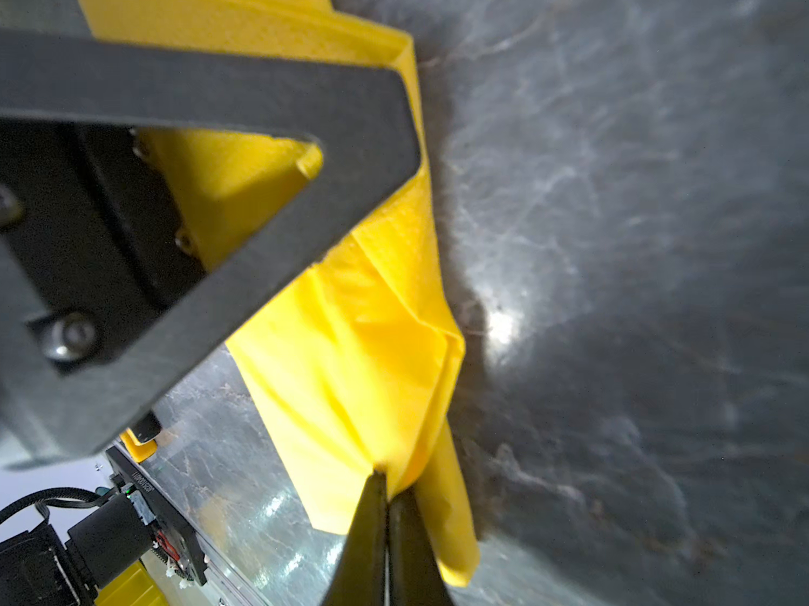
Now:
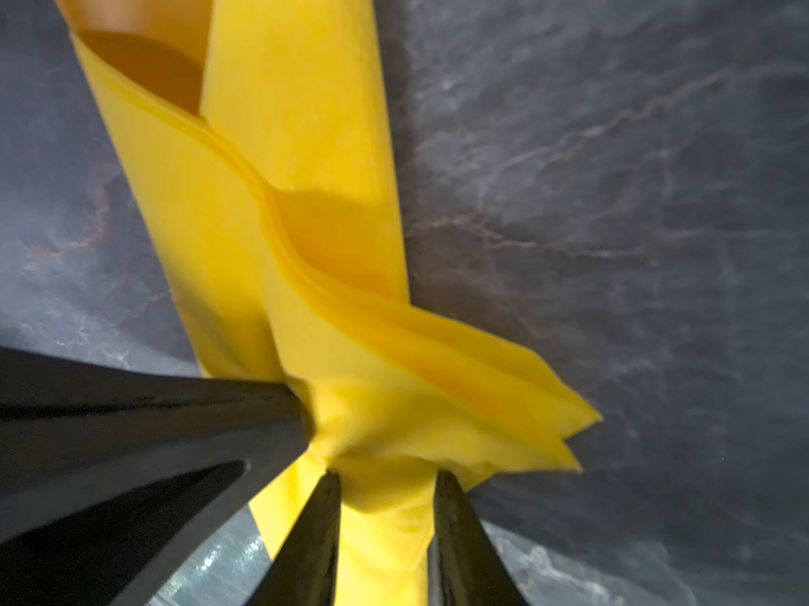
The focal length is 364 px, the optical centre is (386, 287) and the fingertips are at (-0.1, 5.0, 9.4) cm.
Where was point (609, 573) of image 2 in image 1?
[580, 469]
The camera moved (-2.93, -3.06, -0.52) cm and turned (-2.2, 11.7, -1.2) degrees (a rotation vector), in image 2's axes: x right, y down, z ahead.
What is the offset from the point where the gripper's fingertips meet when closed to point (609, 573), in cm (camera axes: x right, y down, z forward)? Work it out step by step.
Same point in image 1: (580, 469)
Lens distortion: small
Corrected for the turn = (580, 469) rotated by (2.2, -11.7, 1.2) degrees = (487, 441)
Parallax in y = 441 - 573 = -132 px
Pixels from centre = 441 - 287 = 154 px
Depth = (focal length × move down - pixels from centre × move ahead) / parallax = (364 × (-3.06) - 154 × (-0.52)) / (-132) = (-1113.84 - (-80.08)) / (-132) = -1033.76 / (-132) = 7.8 cm
Right of the camera ≈ 4.8 cm
Down from the camera ≈ 5.8 cm
From the fingertips = (right, down, depth) - fingertips = (4.8, 5.8, 7.8) - (-0.1, 5.0, 9.4) = (4.9, 0.8, -1.6) cm
Between the fingers? maybe
